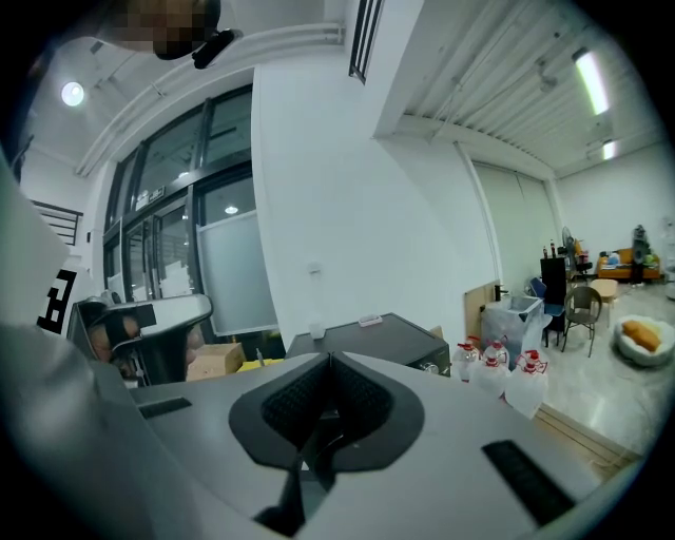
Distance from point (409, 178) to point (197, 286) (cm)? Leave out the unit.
227.3
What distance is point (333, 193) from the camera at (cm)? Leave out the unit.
116.5
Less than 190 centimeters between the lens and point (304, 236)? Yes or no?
yes
